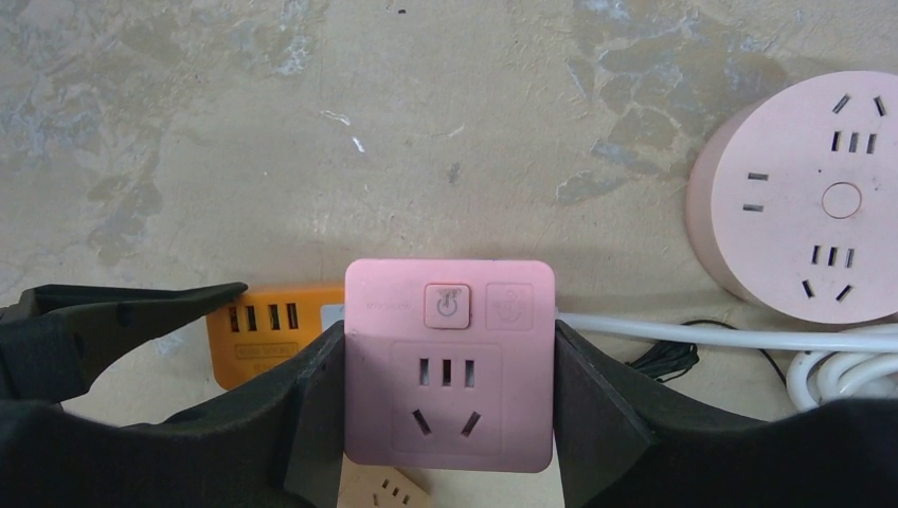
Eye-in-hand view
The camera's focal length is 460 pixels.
Query: If someone denied that the pink plug seen at 450,320 is nearer the camera than the orange socket strip seen at 259,328, would they be wrong or right?
A) wrong B) right
Result: A
Query: Which side of the pink plug seen at 450,320, right or left in the camera view, faces away from the orange socket strip seen at 259,328?
A) right B) left
Result: A
Query: Someone faces the lens and wants the orange socket strip seen at 259,328. Starting from the pink plug seen at 450,320, which way should they reach, their right or left?
A) left B) right
Result: B
Query: After exchanging the positions of the orange socket strip seen at 259,328 and the pink plug seen at 450,320, would the camera see the pink plug seen at 450,320 as the nearer of the two?
A) no B) yes
Result: A
